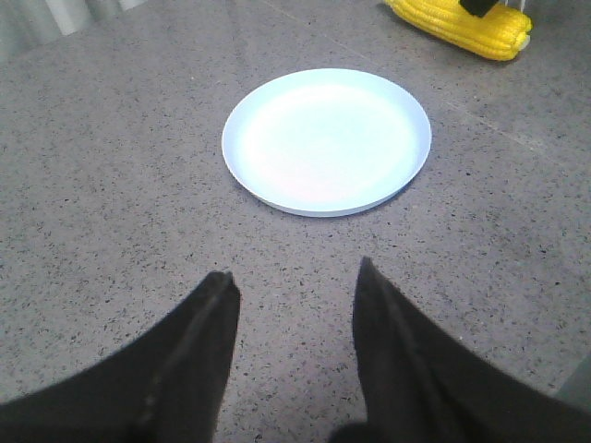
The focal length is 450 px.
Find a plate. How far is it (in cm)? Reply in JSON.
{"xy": [320, 142], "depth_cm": 41.6}
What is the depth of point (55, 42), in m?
0.581
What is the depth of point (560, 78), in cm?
44.5
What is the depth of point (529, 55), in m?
0.474
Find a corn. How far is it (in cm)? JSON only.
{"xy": [497, 36], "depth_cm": 45.2}
